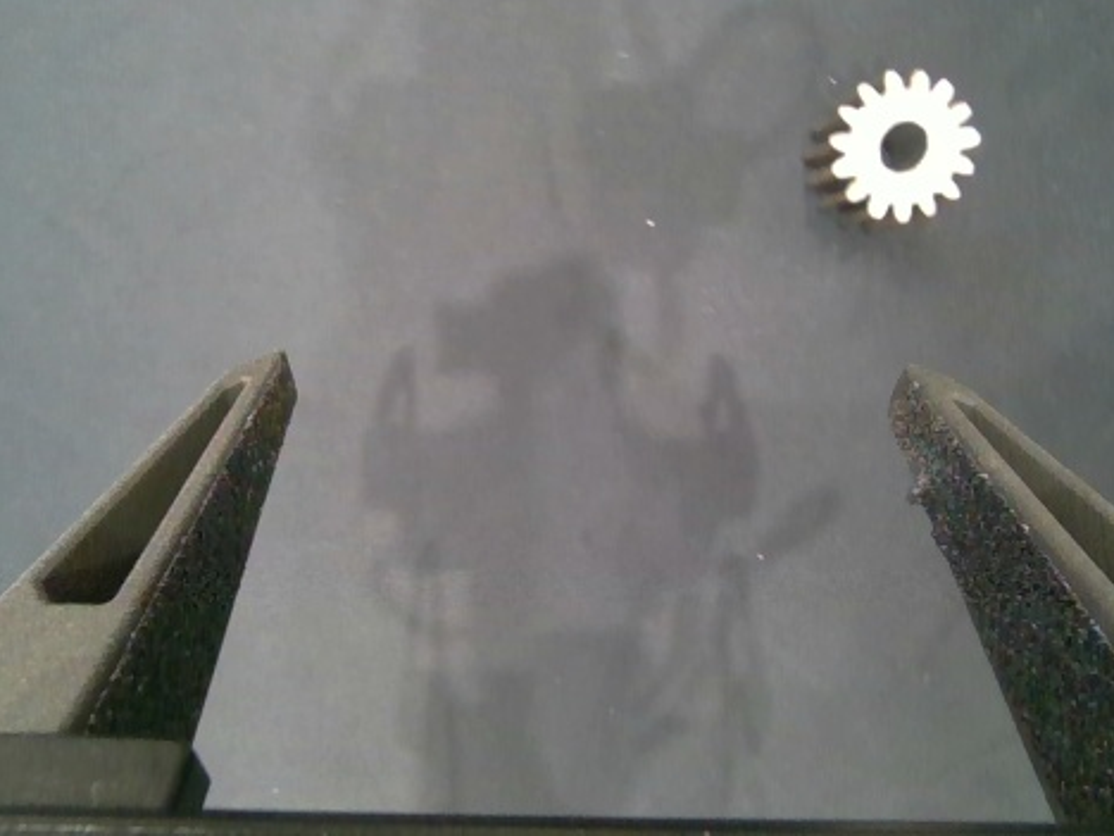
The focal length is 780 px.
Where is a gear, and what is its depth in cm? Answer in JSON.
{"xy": [886, 160], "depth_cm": 23.9}
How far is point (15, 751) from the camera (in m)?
0.059
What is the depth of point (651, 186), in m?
0.251
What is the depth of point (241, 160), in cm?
25.1
